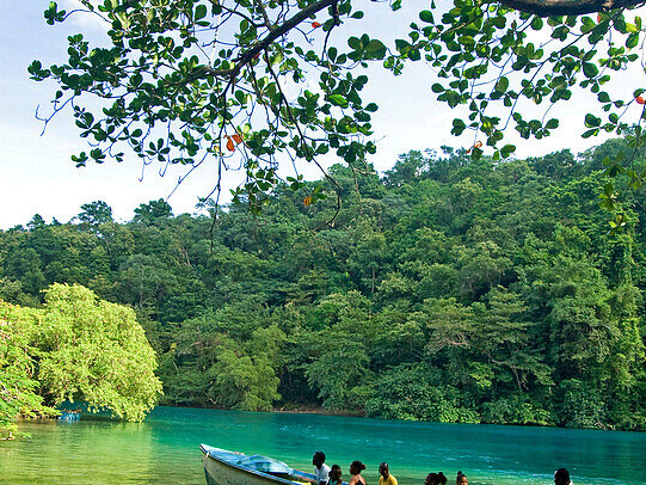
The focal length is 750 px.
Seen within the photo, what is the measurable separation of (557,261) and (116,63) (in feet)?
168

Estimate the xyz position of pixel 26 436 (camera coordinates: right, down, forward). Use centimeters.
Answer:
(-1108, 728, 2770)

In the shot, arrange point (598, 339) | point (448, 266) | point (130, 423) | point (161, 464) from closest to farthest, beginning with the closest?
point (161, 464) → point (130, 423) → point (598, 339) → point (448, 266)

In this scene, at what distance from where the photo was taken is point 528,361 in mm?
51966

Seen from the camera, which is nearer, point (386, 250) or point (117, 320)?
point (117, 320)

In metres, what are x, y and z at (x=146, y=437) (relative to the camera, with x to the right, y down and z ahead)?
(-7.30, 8.09, 30.57)

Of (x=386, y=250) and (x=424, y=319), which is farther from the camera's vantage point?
(x=386, y=250)

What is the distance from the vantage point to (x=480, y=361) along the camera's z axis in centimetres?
5449

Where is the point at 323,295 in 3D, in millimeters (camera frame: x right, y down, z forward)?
(3, 4934, 68490)

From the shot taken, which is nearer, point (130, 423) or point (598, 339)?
point (130, 423)

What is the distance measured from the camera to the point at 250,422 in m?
45.7

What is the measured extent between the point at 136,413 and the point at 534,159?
5187 centimetres

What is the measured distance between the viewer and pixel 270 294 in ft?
234

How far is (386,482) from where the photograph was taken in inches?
480

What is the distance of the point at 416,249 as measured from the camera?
65577 mm

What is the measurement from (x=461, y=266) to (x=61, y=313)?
31921 mm

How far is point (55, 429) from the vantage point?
1269 inches

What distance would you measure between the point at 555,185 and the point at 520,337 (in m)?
16.6

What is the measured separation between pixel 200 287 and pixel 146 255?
25.8 ft

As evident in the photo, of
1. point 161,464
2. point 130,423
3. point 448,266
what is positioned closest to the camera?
point 161,464

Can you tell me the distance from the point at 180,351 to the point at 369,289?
58.3 ft

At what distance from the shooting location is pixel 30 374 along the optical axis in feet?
121

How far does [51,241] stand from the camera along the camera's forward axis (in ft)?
258
